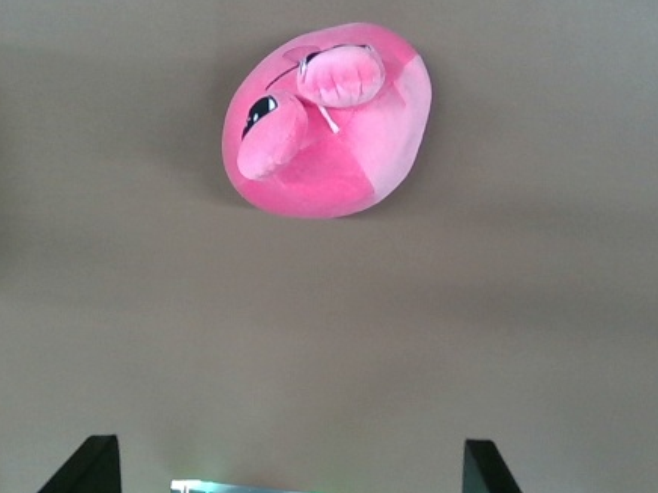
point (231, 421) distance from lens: 27 inches
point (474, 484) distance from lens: 5 inches
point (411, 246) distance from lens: 24 inches
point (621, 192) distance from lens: 23 inches
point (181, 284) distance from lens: 24 inches
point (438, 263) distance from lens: 24 inches
